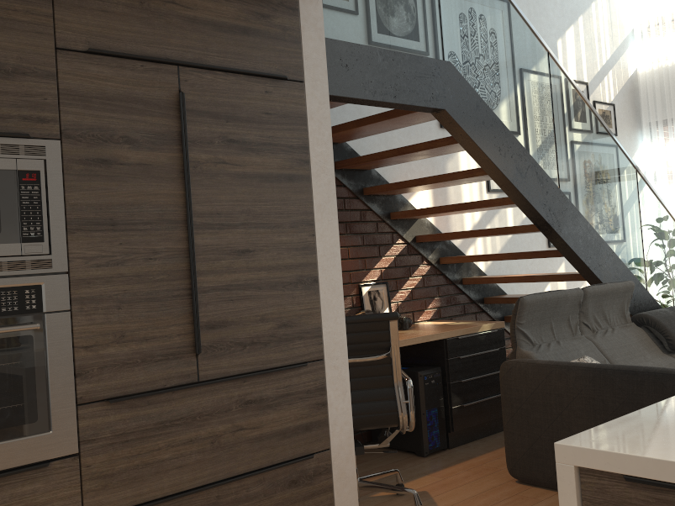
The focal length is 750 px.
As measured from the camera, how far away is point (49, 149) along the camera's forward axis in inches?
92.4

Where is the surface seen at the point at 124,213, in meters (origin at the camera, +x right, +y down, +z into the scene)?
(-0.72, -0.14, 2.51)

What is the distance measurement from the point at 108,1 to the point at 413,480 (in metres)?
2.96

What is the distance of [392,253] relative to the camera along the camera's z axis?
5.36 metres

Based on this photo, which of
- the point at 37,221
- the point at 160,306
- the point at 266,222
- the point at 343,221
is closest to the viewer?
the point at 37,221

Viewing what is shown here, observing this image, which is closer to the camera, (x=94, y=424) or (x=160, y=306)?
(x=94, y=424)

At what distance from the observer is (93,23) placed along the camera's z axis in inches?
97.2

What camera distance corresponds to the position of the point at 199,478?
265cm

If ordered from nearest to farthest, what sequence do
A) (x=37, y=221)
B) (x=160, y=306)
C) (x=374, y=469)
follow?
(x=37, y=221), (x=160, y=306), (x=374, y=469)

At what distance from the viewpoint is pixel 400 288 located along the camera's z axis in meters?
5.39

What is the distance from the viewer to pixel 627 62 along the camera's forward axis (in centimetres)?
793

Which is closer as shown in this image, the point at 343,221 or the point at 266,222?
the point at 266,222

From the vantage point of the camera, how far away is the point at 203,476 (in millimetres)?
2662

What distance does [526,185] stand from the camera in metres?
4.41

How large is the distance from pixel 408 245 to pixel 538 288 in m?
1.69

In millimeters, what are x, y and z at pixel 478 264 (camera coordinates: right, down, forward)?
(1133, 90, 6011)

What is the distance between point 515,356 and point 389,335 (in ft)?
3.06

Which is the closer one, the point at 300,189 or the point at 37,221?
the point at 37,221

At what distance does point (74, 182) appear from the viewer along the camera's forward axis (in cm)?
240

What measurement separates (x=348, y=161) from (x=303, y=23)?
1.86 metres

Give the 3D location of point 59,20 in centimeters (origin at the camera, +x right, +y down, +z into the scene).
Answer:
(-90, -76, 239)

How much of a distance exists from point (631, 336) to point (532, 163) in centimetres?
129

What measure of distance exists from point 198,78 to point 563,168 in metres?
2.83
